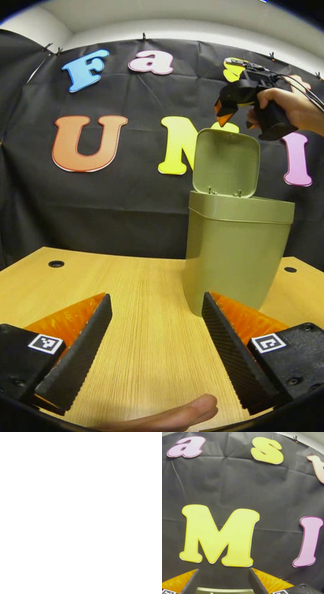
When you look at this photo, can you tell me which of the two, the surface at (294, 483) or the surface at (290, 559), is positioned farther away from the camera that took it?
The surface at (294, 483).
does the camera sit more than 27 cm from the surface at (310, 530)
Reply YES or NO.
YES.
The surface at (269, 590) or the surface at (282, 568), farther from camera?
The surface at (282, 568).
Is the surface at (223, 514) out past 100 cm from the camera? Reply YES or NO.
NO.
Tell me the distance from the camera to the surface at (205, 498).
About 42.6 cm.
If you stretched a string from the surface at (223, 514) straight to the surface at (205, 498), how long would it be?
About 11.8 cm.
